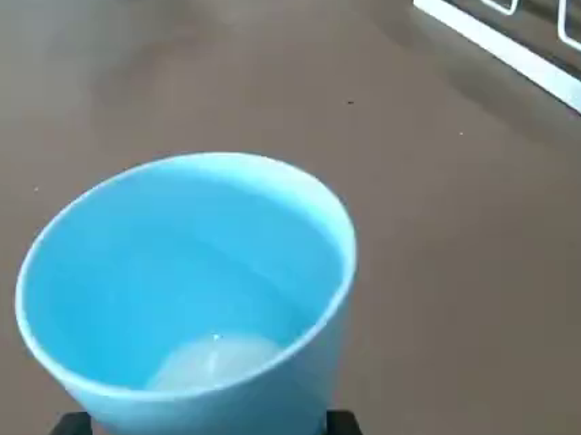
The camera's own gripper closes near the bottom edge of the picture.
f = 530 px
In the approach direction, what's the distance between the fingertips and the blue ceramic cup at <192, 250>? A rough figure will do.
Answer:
12 mm along the approach axis.
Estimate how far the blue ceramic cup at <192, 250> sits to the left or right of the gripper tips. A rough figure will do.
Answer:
It's 6 mm to the left.
